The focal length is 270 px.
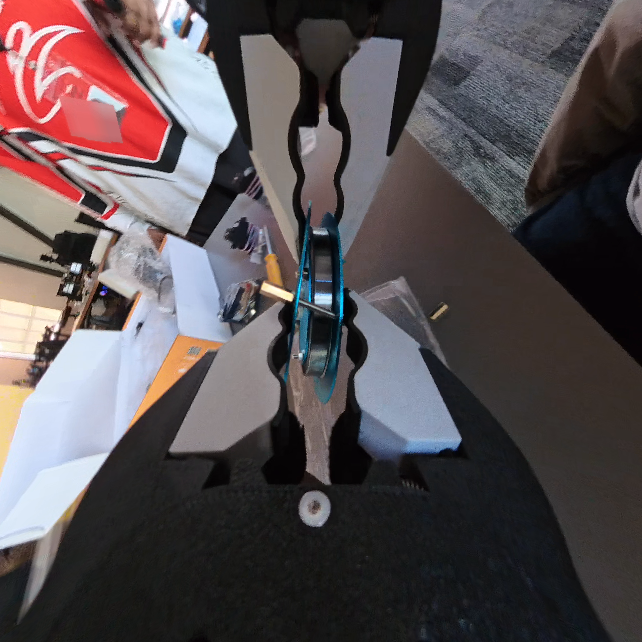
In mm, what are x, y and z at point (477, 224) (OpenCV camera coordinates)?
(126, -78, 216)

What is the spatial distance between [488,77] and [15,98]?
4.848ft

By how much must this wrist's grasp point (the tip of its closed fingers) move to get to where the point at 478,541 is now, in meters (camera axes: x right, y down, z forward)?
(0.027, 0.052, -0.107)

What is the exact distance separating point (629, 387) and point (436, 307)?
115mm

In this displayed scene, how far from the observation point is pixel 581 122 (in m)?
0.328

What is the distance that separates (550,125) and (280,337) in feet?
1.669

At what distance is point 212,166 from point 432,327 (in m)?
0.702

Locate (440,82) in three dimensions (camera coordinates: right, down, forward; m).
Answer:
(0.551, -1.099, 1.241)

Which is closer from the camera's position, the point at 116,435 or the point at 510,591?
the point at 510,591

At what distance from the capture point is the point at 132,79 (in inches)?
21.00

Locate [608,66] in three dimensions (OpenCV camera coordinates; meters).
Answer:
(0.292, -0.259, 0.274)

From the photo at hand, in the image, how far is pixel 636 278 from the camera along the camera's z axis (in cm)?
28.3

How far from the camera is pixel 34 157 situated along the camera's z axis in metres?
0.633

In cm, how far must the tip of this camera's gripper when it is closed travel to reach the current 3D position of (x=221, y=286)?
43.1

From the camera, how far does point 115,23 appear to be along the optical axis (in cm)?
49.0

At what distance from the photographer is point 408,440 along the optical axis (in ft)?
0.215

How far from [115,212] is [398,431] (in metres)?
1.009

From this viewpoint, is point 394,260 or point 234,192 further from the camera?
point 234,192

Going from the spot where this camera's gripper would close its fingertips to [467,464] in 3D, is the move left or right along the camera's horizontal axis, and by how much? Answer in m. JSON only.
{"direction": "right", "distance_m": 0.033}

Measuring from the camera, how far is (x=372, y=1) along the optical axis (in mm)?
107

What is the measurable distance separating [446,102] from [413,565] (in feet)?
5.310

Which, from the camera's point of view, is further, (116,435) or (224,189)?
(224,189)

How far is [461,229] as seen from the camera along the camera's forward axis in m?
0.224

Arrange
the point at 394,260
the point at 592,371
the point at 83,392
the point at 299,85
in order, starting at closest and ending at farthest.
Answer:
the point at 299,85 → the point at 592,371 → the point at 394,260 → the point at 83,392

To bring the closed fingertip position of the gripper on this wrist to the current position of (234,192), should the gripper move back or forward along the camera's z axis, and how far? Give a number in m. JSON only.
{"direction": "forward", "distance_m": 0.620}

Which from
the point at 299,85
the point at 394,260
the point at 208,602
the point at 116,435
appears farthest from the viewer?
the point at 116,435

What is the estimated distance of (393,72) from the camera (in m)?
0.117
